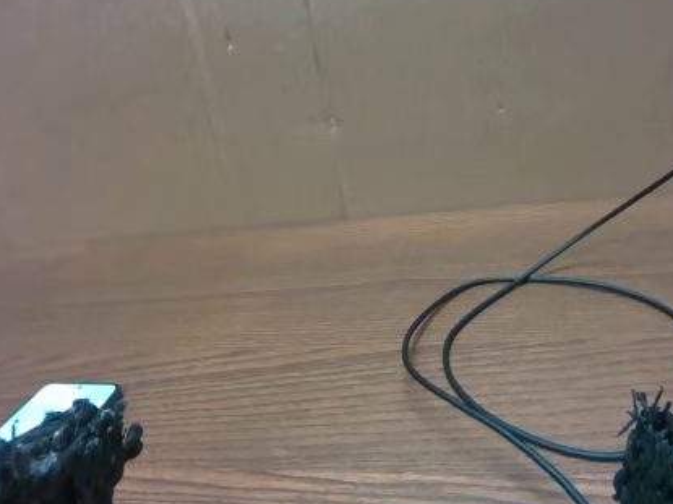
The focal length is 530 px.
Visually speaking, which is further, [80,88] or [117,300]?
[80,88]

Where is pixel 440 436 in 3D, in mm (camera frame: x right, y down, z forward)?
(65, 115, 324)

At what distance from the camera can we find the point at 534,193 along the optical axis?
59.3cm

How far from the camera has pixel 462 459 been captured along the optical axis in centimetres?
30.6

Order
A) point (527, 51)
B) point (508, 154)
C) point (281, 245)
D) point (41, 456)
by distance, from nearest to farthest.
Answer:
point (41, 456), point (527, 51), point (508, 154), point (281, 245)

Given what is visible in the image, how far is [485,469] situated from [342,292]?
0.778ft

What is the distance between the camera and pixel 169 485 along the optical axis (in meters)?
0.339

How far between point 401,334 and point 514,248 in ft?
0.544

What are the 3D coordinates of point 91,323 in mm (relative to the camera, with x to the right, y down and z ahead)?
(-244, 71, 548)

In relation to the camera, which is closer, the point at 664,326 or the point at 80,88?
the point at 664,326

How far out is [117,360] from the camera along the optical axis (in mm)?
477

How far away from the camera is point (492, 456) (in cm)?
30.4

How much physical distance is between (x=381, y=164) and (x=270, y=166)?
0.457 feet

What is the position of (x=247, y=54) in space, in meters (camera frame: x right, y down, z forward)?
(-0.100, -0.225, 0.601)

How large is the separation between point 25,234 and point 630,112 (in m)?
0.807

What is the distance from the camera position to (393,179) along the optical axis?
0.626 meters

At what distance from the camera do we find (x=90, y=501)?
0.088 m

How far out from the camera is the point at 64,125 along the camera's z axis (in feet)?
2.280

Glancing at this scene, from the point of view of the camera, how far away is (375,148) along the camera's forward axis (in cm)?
61.4

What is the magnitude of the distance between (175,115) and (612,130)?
50.6 cm

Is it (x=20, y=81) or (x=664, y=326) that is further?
(x=20, y=81)

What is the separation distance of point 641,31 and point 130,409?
1.901 ft

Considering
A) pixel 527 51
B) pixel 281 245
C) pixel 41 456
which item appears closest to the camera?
pixel 41 456
